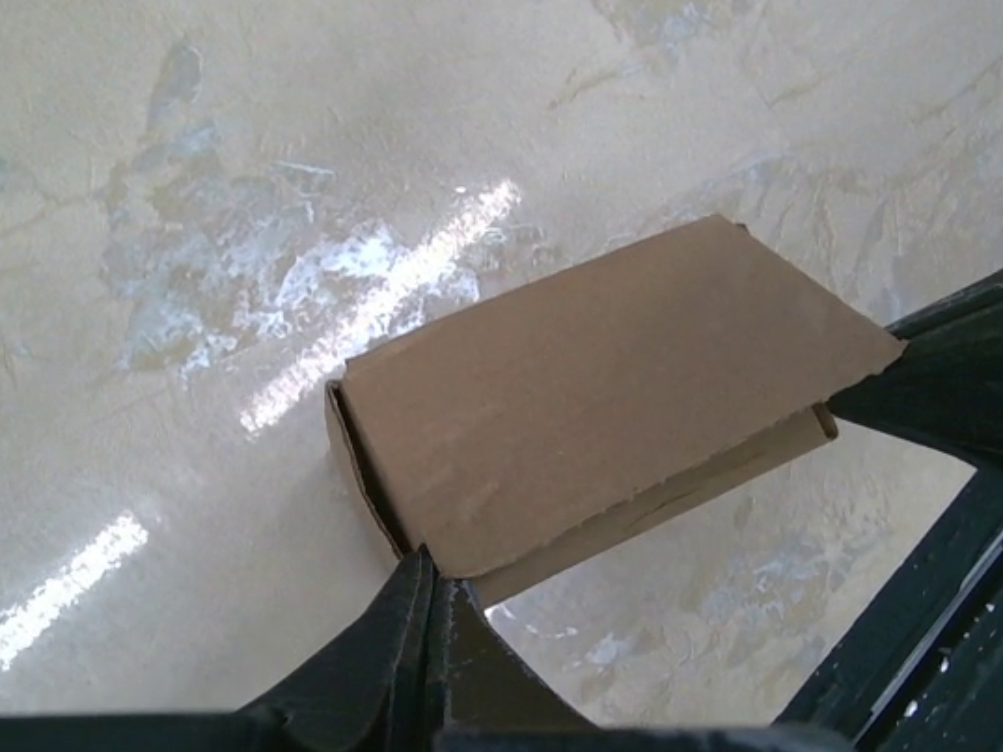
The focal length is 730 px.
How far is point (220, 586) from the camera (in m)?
0.247
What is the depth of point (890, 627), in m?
0.304
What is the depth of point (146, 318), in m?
0.245
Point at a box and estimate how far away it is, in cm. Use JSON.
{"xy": [549, 420], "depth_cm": 15.4}
